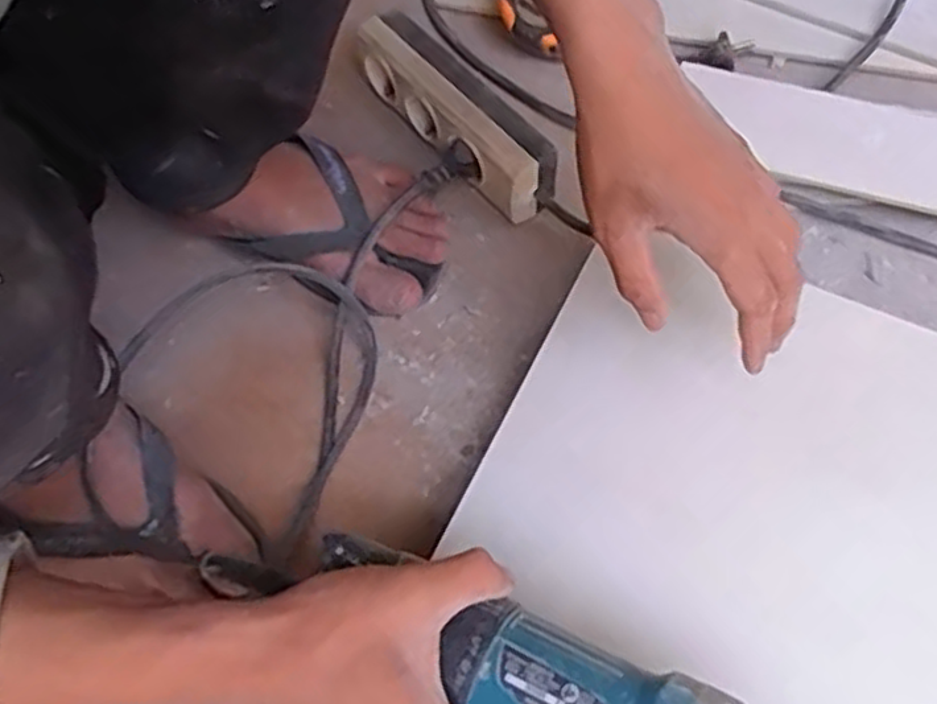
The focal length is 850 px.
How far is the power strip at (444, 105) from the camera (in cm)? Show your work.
Endpoints: (361, 25), (539, 191)
True size ≈ 17.7 cm
Size in pixels = √((539 - 361)² + (191 - 25)²) = 243 px
Distance = focal length × true size / size in pixels = 850 × 17.7 / 243 = 61.9 cm
